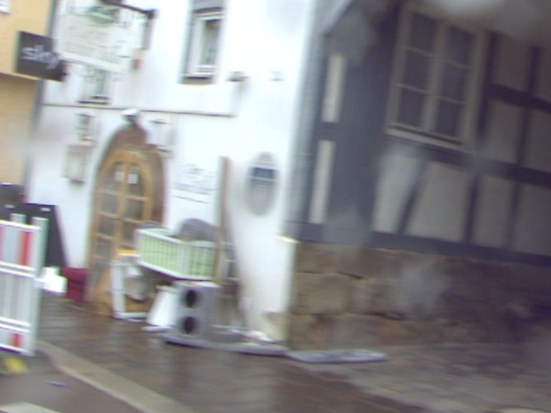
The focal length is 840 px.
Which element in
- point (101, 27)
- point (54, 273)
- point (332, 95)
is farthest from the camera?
point (54, 273)

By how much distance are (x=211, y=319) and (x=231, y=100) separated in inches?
95.2

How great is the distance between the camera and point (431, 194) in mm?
8823

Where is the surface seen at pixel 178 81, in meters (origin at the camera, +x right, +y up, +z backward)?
(-1.07, 1.38, -10.19)

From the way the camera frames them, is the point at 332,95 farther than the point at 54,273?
No

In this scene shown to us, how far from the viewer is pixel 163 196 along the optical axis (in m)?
10.2

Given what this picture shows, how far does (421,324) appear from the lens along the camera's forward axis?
8.76 meters

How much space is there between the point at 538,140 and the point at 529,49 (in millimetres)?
1030

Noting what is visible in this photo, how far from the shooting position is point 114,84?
11595 mm

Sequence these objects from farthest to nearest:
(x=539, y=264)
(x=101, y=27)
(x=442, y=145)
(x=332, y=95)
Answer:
(x=101, y=27) → (x=539, y=264) → (x=442, y=145) → (x=332, y=95)

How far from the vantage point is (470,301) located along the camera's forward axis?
357 inches

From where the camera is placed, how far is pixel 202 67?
998cm

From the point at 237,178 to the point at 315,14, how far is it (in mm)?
1846

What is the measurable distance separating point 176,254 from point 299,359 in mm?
1683

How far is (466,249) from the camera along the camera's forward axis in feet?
29.9

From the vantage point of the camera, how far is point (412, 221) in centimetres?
870

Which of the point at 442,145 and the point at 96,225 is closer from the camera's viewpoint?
the point at 442,145

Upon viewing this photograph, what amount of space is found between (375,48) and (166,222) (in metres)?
3.31

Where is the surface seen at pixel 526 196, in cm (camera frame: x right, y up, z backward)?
(292, 12, -951)

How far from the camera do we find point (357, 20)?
7.98 meters

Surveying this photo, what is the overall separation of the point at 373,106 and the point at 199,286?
2366mm

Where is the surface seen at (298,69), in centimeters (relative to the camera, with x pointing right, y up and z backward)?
(24, 128, -829)

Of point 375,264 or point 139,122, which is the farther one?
point 139,122
